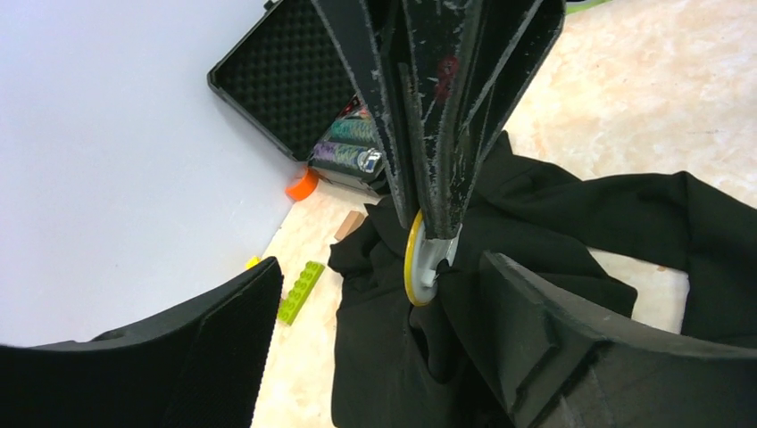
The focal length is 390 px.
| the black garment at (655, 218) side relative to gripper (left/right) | right |
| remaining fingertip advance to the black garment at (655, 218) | 123 millimetres |
